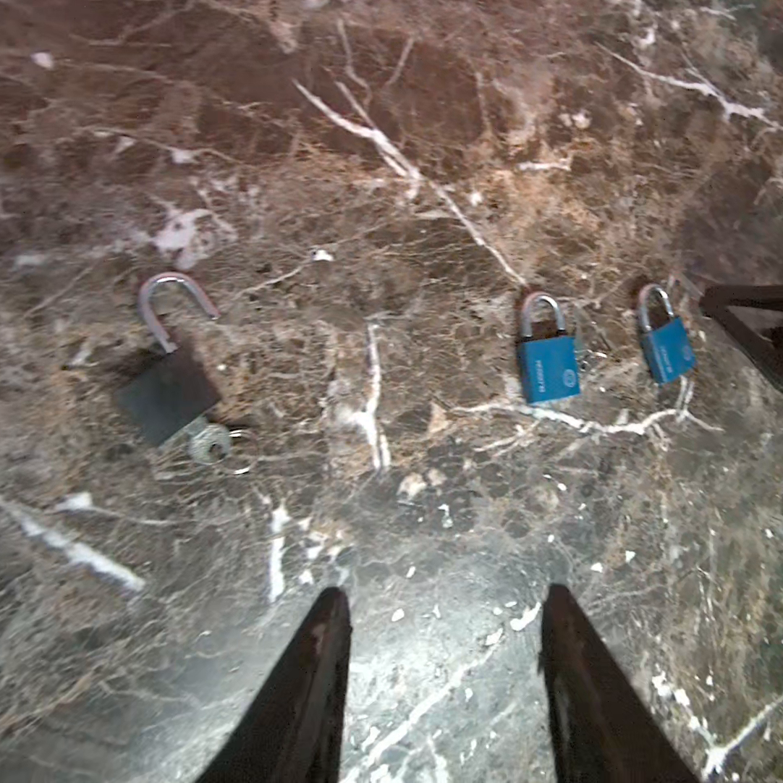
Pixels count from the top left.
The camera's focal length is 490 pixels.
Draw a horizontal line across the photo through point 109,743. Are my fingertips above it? Yes.
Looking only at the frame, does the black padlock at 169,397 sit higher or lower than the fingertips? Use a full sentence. The black padlock at 169,397 is higher in the frame.
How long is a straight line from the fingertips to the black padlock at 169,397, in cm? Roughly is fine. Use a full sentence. Measured from the fingertips, the black padlock at 169,397 is 16 cm away.
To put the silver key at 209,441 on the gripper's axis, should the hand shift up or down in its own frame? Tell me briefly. The gripper should go down.
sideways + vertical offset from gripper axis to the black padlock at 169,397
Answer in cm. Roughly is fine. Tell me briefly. Shift 11 cm left and 3 cm down.
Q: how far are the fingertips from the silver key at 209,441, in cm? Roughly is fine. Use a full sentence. The Euclidean distance from the gripper fingertips to the silver key at 209,441 is 16 cm.
